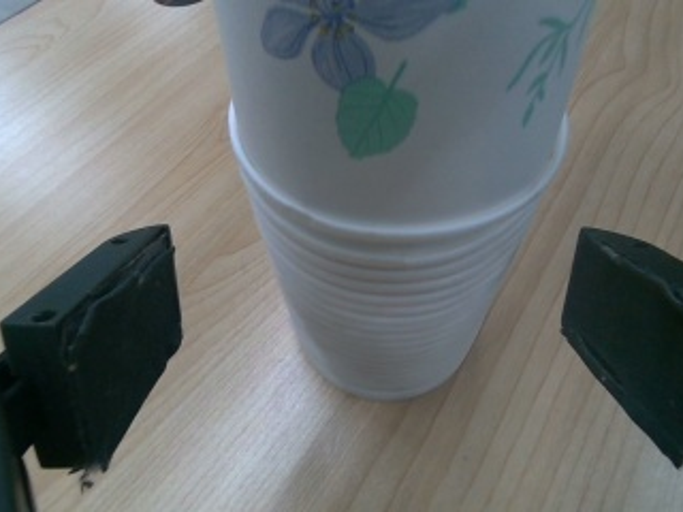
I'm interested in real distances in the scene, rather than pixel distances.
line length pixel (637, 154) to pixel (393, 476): 19 cm.
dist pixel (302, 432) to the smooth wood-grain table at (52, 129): 22 cm.
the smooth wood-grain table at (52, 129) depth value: 26 cm.
